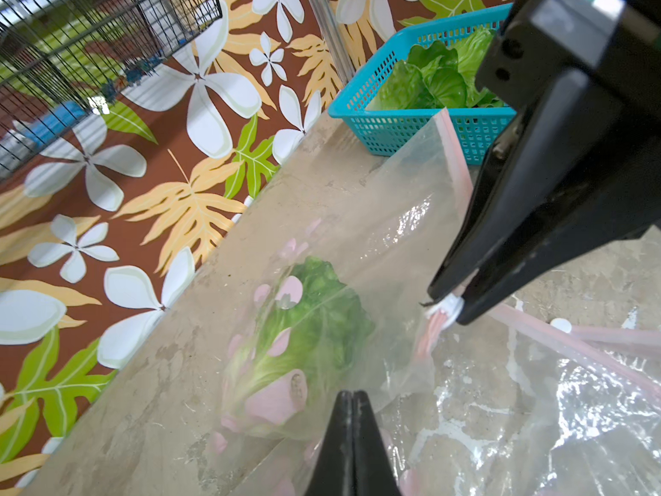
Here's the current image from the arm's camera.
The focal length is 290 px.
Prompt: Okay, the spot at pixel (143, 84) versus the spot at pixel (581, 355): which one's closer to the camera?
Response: spot at pixel (581, 355)

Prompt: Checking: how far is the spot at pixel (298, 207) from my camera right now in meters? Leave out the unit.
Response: 0.556

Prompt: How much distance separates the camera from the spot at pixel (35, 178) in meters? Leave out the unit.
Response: 0.435

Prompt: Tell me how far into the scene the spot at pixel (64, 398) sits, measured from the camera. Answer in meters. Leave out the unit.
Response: 0.504

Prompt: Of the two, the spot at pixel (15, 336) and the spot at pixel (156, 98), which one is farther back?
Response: spot at pixel (156, 98)

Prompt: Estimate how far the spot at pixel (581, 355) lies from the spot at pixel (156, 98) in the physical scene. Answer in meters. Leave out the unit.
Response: 0.676

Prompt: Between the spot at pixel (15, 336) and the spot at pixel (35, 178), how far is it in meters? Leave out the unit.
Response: 0.212

